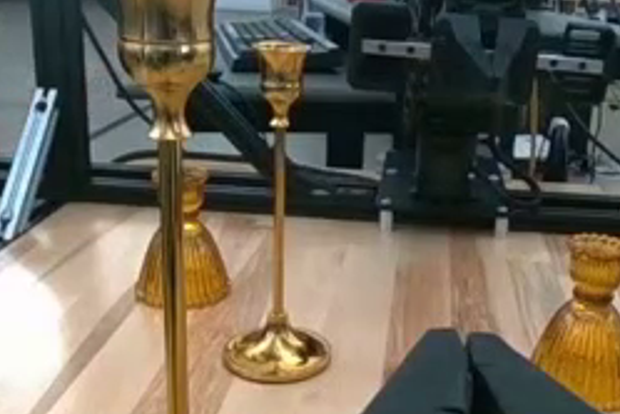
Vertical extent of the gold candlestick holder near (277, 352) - 19.0 cm
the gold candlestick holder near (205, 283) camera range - 57.3 cm
